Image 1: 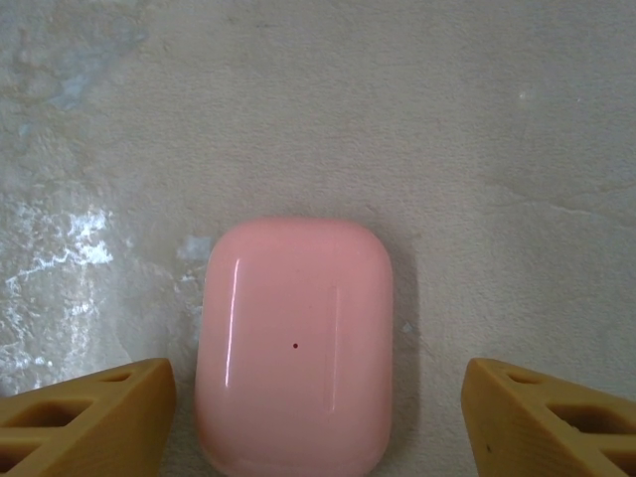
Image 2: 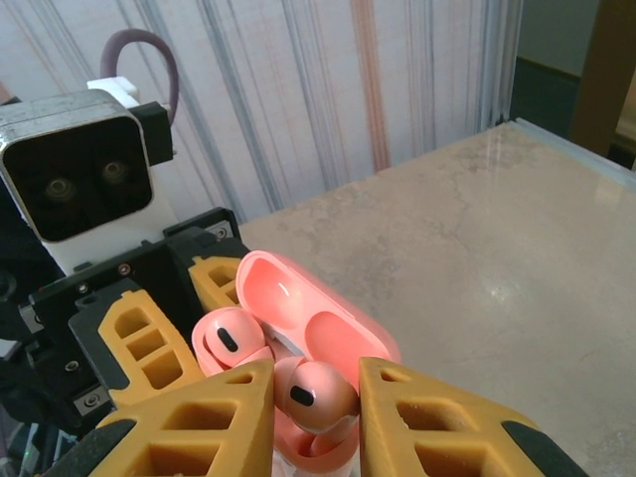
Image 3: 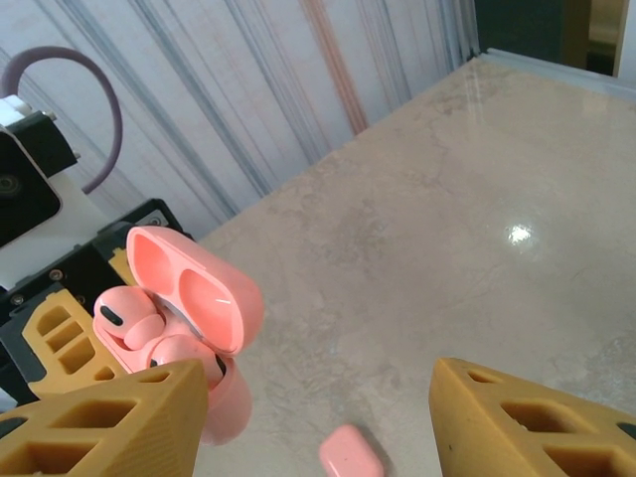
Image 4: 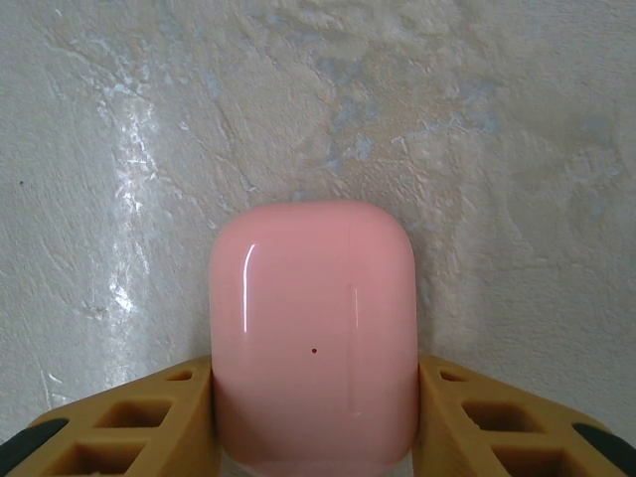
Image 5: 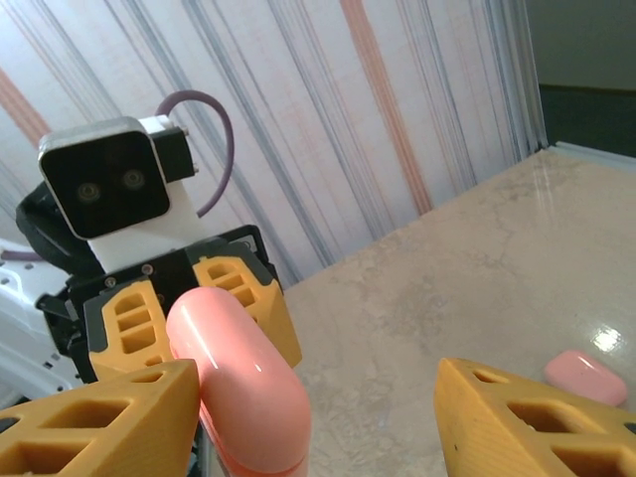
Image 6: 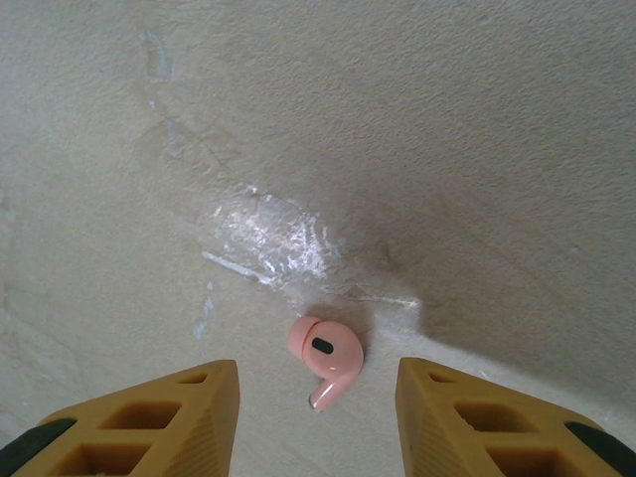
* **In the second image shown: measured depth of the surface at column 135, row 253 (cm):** 15.9
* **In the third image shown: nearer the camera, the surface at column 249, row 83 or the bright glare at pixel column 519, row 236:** bright glare at pixel column 519, row 236
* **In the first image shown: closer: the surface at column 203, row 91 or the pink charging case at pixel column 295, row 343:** pink charging case at pixel column 295, row 343
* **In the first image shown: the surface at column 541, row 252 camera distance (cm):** 11.0
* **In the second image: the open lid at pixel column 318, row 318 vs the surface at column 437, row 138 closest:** open lid at pixel column 318, row 318
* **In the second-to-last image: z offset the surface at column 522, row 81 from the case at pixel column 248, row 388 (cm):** 62.4
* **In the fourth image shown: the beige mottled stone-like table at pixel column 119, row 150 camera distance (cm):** 9.9
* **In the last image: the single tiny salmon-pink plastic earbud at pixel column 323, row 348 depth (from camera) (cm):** 10.3
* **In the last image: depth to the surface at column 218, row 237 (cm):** 12.2
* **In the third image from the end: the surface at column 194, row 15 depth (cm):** 10.0
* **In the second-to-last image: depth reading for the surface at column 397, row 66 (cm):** 67.9
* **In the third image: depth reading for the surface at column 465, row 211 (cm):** 49.2
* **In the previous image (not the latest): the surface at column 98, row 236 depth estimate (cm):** 16.7
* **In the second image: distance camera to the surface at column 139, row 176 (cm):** 14.4
